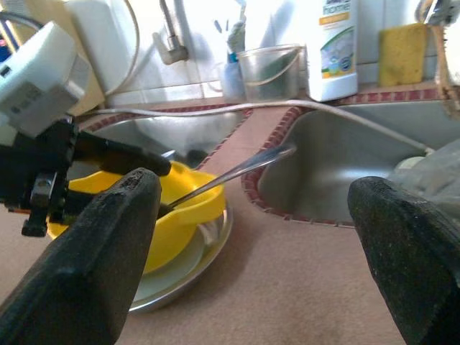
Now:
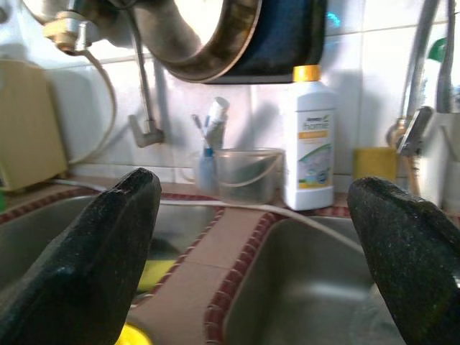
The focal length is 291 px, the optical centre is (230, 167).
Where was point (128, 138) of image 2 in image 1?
[154, 59]
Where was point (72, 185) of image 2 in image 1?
[113, 112]
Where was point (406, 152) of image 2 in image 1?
[434, 20]
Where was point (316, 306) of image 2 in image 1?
[344, 189]
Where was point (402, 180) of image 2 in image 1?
[432, 58]
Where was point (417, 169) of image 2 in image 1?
[446, 40]
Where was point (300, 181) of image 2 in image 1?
[323, 71]
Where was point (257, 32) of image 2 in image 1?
out of view
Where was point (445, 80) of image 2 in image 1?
out of view
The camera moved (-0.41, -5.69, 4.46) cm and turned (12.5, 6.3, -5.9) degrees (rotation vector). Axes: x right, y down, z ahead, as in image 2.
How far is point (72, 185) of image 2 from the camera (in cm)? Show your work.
In image 1: (113, 112)
Lens distortion: small
With the camera's turn undone = (113, 112) rotated by (-12.5, -6.3, 5.9) degrees = (80, 161)
Parallax in y = 161 - 185 = -24 px
Pixels from centre = 161 - 167 = -6 px
Depth = (focal length · move down - pixels from centre · move ahead) / parallax = (291 · (-5.69) - (-6) · 4.46) / (-24) = (-1655.79 - (-26.76)) / (-24) = -1629.03 / (-24) = 67.9 cm
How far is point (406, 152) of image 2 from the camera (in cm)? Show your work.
In image 1: (434, 20)
Lens distortion: small
With the camera's turn undone = (434, 20) rotated by (-12.5, -6.3, 5.9) degrees = (386, 116)
Parallax in y = 116 - 152 = -36 px
Pixels from centre = 116 - 167 = -51 px
Depth = (focal length · move down - pixels from centre · move ahead) / parallax = (291 · (-5.69) - (-51) · 4.46) / (-36) = (-1655.79 - (-227.46)) / (-36) = -1428.33 / (-36) = 39.7 cm
